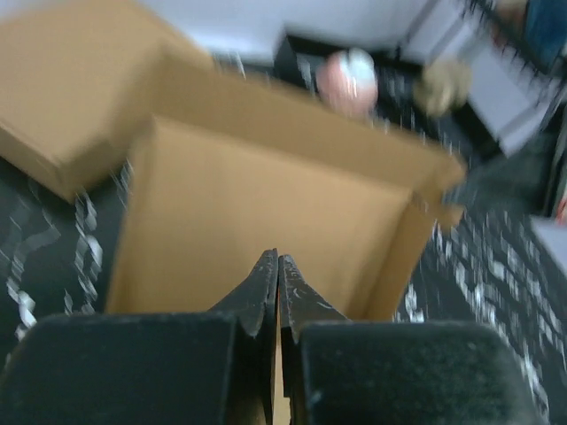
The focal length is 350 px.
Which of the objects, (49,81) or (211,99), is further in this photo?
(49,81)

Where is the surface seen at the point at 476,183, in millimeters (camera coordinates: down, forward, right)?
(-28, 298, 167)

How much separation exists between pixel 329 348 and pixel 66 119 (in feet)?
1.250

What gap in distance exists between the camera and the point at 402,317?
444 mm

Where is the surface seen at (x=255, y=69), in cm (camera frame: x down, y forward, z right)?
(-25.1, 58.9, -5.0)

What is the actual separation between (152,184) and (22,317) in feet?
0.539

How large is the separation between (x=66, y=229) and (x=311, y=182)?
246 mm

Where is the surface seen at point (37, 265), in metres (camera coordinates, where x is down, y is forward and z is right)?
(0.046, 0.315, -0.228)

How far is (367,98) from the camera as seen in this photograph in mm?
581

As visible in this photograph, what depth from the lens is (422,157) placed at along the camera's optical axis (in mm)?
299

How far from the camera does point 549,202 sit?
261 mm

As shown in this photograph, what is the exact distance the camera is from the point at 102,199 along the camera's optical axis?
370 millimetres

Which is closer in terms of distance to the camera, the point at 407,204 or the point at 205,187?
the point at 205,187

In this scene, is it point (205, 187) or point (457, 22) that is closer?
point (205, 187)

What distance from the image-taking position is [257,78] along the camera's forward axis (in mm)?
579

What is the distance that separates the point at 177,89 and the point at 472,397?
24.9 cm

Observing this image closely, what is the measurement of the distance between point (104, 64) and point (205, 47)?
225 mm

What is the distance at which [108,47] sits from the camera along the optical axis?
0.399 m

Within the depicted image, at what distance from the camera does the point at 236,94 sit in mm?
244

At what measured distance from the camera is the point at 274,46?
0.636 m

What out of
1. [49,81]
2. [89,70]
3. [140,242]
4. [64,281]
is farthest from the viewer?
[89,70]

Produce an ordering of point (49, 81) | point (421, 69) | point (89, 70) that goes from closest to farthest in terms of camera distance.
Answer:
point (49, 81)
point (89, 70)
point (421, 69)
